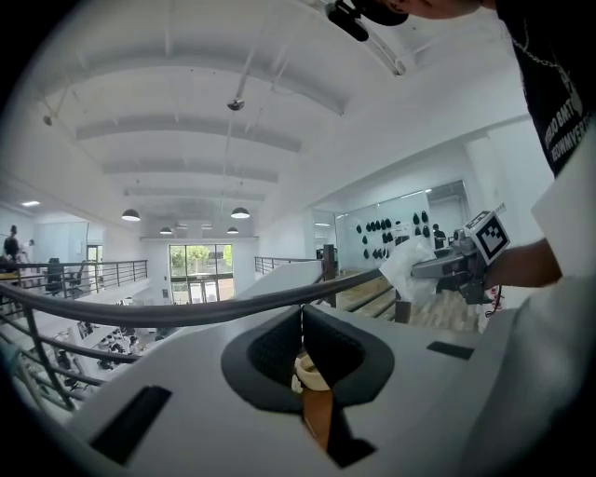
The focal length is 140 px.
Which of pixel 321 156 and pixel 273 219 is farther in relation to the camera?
pixel 273 219

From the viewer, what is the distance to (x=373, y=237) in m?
3.689

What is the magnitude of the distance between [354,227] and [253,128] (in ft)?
12.485

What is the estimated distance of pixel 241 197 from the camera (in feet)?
16.728

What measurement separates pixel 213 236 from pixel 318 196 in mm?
5191

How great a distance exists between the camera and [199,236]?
5317mm

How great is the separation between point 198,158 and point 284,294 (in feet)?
13.979

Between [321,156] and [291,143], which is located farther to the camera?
[291,143]

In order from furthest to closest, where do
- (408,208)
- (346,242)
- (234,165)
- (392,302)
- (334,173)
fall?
(346,242)
(234,165)
(408,208)
(334,173)
(392,302)

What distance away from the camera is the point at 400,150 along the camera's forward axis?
132.2cm

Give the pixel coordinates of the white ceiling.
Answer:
[185, 112]

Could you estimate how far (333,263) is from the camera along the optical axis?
8.471 feet

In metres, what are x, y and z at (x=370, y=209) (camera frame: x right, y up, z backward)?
(2.050, 0.822, -3.777)

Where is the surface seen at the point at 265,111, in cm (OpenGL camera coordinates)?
(-62.6, 236.8, -207.2)

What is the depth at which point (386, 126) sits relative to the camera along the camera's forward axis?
4.680 ft

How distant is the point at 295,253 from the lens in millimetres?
3967

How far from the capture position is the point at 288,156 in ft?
11.790

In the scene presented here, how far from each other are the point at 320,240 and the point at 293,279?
248.7 cm
